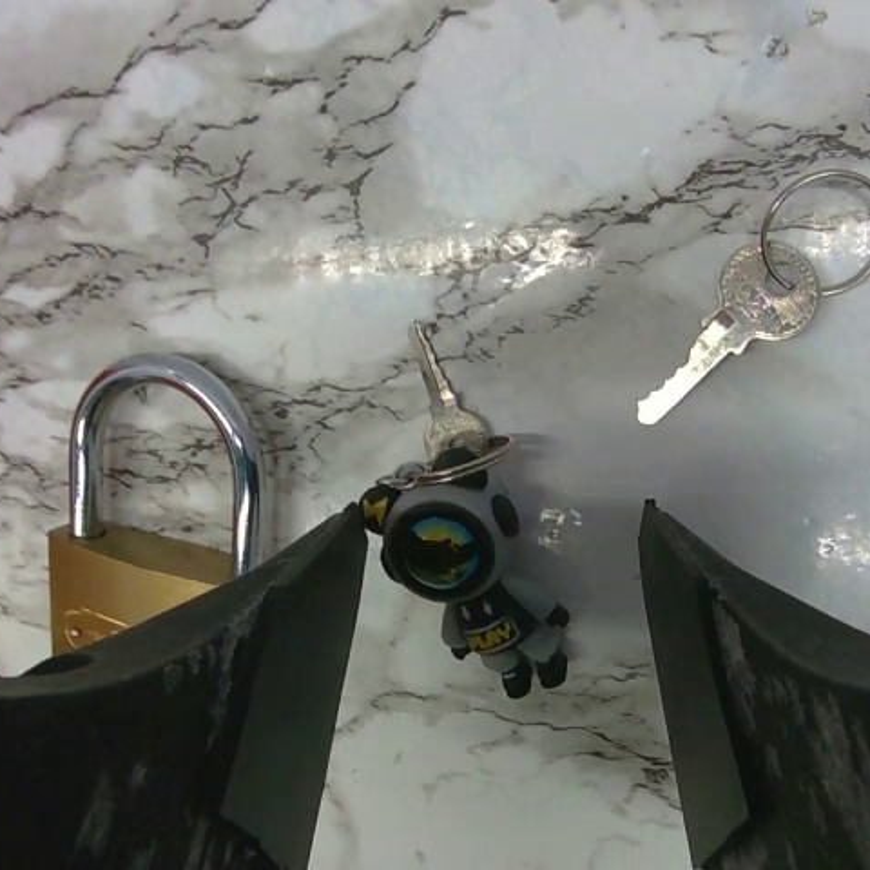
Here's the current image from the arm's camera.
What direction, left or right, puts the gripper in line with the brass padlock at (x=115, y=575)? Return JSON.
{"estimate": "left"}
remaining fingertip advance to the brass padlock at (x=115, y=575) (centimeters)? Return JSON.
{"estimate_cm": 0.6}
